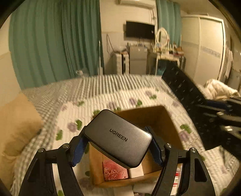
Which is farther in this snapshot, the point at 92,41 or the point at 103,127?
the point at 92,41

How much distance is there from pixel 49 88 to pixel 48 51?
1143 millimetres

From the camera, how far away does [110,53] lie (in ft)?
6.541

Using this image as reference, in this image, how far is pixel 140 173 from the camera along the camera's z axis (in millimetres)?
206

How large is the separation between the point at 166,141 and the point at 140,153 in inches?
9.22

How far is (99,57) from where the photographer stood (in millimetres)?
2025

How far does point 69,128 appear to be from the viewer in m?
0.322

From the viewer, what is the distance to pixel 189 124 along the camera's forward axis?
0.881 feet

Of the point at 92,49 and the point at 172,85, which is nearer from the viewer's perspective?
the point at 172,85

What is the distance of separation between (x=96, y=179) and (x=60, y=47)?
2.331 metres

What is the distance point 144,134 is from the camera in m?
0.088

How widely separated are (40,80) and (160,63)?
258.8cm

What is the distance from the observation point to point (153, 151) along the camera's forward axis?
8.2cm

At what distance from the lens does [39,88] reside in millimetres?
568

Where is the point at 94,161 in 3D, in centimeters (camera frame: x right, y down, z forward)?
(-5.2, 13.7, 18.3)

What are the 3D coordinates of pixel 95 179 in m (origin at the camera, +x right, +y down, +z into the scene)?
(-0.046, 0.160, 0.143)
